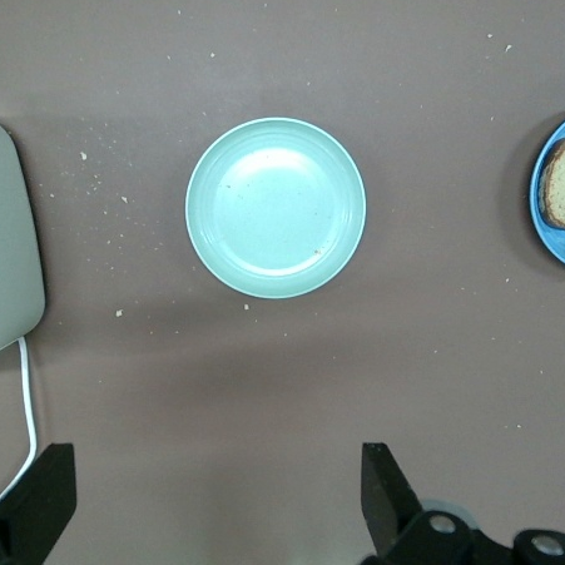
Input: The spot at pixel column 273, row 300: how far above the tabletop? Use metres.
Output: Around 0.000 m
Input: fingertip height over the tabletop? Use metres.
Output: Around 0.409 m
